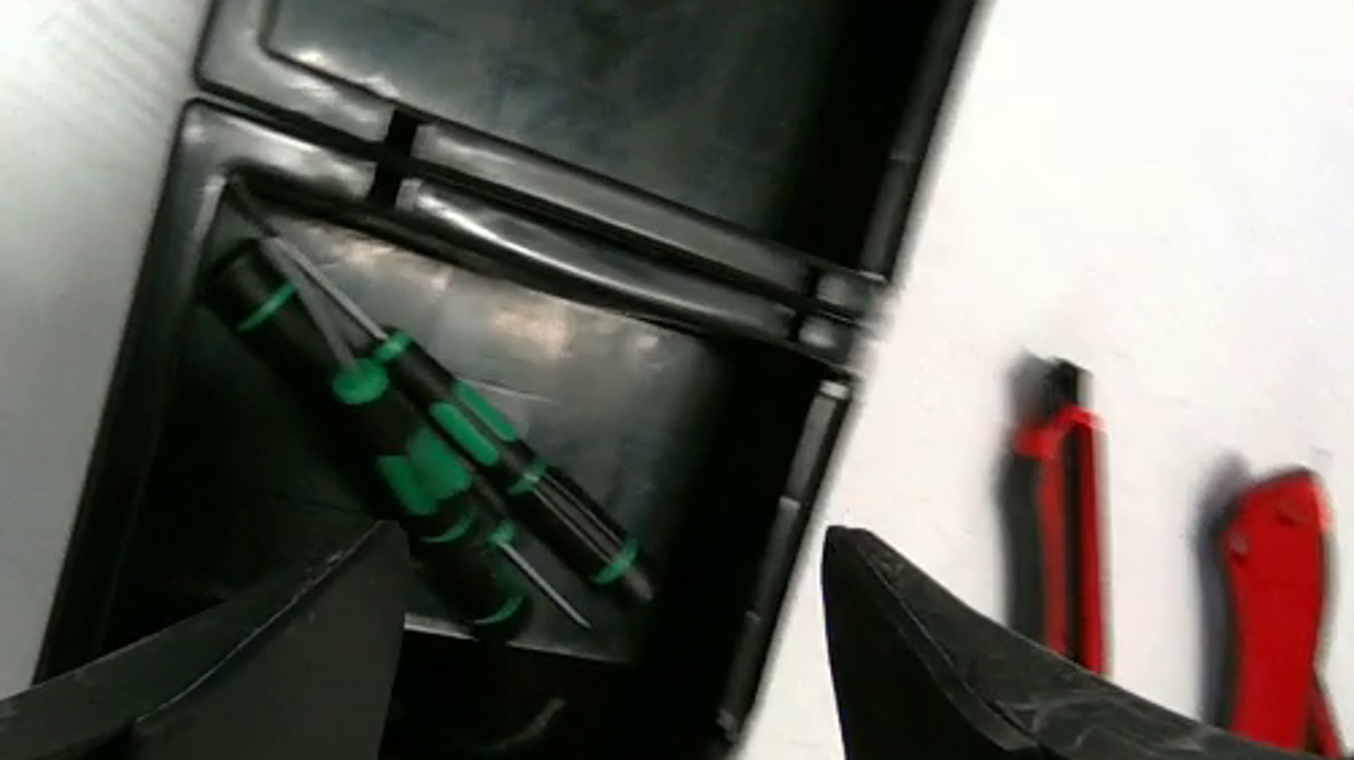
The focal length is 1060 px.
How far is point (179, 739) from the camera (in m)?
0.081
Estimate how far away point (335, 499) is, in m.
0.269
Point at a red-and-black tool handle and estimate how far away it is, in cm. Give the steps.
Location: (1055, 518)
Opposite edges: (1006, 519), (1101, 516)
Apparent size = √((1101 − 1006)² + (519 − 516)²) = 95 px
Real size ≈ 3.0 cm
Depth = focal length × real size ÷ apparent size = 1060 × 3.0 ÷ 95 = 33.5 cm
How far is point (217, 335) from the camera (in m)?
0.251
